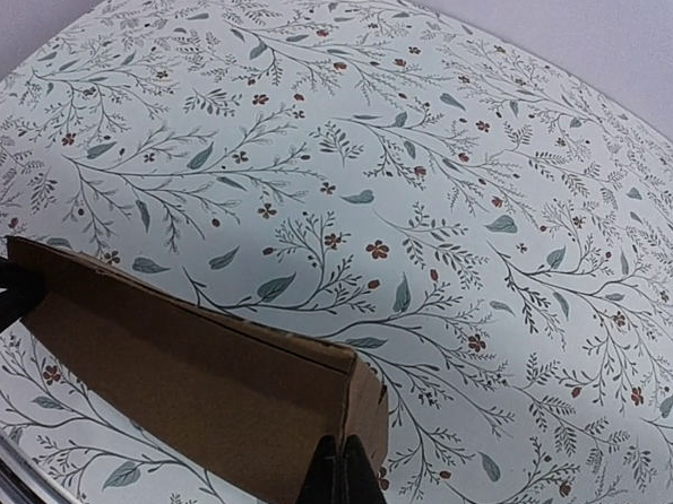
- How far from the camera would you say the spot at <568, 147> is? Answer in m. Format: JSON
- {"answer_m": 0.389}
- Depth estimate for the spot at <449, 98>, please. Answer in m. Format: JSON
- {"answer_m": 0.396}
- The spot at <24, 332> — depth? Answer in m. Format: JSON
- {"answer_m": 0.234}
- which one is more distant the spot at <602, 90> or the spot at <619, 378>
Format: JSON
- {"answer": "spot at <602, 90>"}
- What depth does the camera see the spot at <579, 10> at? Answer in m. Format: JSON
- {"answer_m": 0.390}
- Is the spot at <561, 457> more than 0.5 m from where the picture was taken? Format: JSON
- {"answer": false}
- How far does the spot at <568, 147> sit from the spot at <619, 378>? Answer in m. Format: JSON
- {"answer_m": 0.266}
